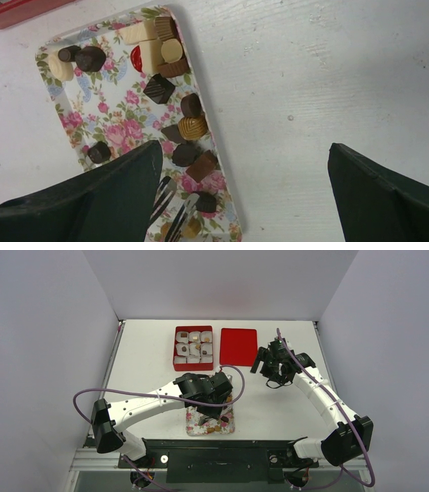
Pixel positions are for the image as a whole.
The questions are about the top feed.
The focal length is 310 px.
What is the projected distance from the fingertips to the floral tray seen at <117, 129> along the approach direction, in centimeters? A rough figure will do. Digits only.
15
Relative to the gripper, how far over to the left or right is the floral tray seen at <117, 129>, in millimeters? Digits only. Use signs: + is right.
-166
